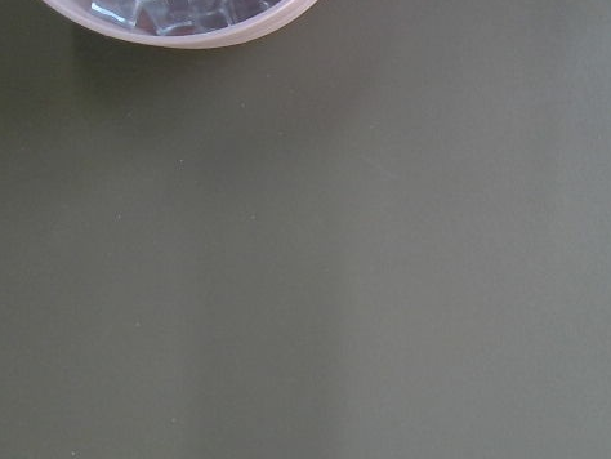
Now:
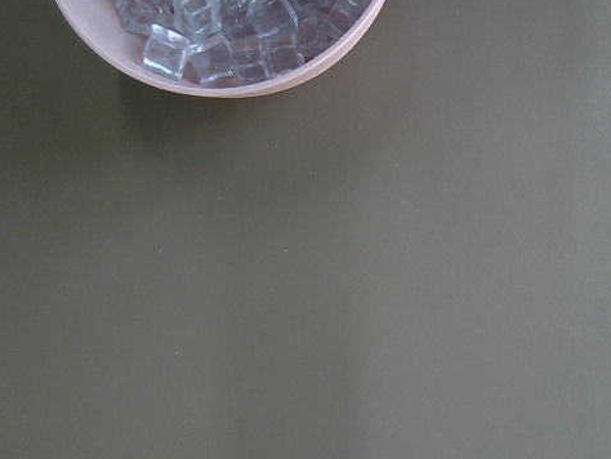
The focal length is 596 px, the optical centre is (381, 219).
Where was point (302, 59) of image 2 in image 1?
[267, 7]
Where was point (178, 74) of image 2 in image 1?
[131, 22]
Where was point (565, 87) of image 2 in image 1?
[552, 44]
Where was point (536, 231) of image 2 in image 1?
[518, 198]
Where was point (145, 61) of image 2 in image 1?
[93, 7]
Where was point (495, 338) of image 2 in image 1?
[473, 310]
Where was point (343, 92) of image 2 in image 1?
[315, 46]
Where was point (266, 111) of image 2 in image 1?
[231, 67]
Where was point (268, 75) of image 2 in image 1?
[230, 24]
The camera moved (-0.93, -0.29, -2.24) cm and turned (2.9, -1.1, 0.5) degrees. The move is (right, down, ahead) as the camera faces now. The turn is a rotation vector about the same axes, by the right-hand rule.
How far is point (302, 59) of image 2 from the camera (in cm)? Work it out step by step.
In image 1: (267, 7)
Lens distortion: small
With the camera's turn undone = (267, 7) rotated by (-2.9, 1.1, -0.5) degrees = (279, 42)
Parallax in x = 279 - 302 = -23 px
Pixels from centre = 279 - 381 = -102 px
Depth = (focal length × move right - pixels from centre × move ahead) / parallax = (596 × (-0.93) - (-102) × (-2.24)) / (-23) = (-554.28 - 228.48) / (-23) = -782.76 / (-23) = 34.0 cm
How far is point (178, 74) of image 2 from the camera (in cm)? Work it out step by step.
In image 1: (131, 22)
Lens distortion: small
With the camera's turn undone = (131, 22) rotated by (-2.9, 1.1, -0.5) degrees = (146, 58)
Parallax in x = 146 - 178 = -32 px
Pixels from centre = 146 - 381 = -235 px
Depth = (focal length × move right - pixels from centre × move ahead) / parallax = (596 × (-0.93) - (-235) × (-2.24)) / (-32) = (-554.28 - 526.4) / (-32) = -1080.68 / (-32) = 33.8 cm
